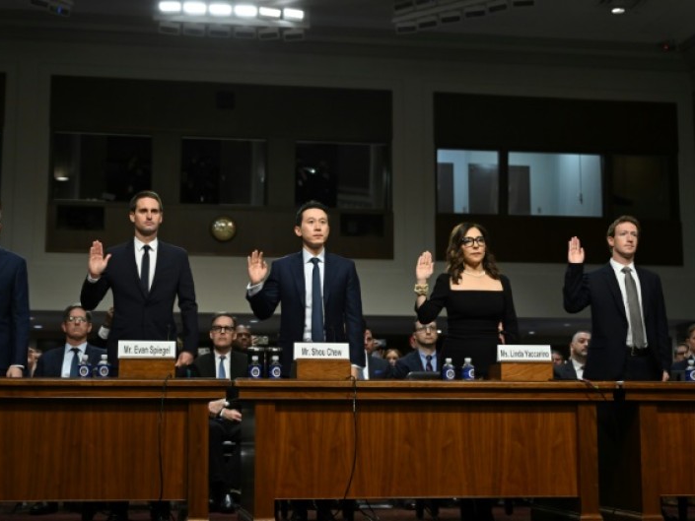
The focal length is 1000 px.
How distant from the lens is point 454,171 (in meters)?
12.6

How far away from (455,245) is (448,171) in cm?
808

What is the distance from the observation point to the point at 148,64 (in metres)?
11.9

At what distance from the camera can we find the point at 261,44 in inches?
476

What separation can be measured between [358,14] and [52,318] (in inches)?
207

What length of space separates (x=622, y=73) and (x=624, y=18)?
1.16 metres

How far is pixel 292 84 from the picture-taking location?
40.1ft

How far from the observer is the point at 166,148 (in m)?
11.9

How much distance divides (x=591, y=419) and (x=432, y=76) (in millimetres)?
8767

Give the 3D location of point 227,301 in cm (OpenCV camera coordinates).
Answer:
(-142, 49, 1181)

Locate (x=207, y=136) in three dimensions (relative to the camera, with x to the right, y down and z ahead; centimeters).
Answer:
(-169, -150, 1203)

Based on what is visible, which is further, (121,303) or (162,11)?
(162,11)

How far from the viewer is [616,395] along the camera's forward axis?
4.23 metres

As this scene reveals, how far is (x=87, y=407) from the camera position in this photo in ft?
12.8

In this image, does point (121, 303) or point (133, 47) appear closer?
point (121, 303)

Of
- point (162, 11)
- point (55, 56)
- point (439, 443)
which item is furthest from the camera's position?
point (55, 56)

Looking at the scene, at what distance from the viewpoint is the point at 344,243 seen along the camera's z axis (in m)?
12.2

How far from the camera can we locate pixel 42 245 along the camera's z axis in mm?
11562

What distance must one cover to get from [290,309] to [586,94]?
9.00 metres

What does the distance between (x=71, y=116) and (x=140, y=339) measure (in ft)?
25.6

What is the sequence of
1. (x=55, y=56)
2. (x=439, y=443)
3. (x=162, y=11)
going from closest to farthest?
(x=439, y=443) < (x=162, y=11) < (x=55, y=56)

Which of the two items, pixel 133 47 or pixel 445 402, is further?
pixel 133 47

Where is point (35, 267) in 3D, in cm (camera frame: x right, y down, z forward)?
(-361, 8, 1147)
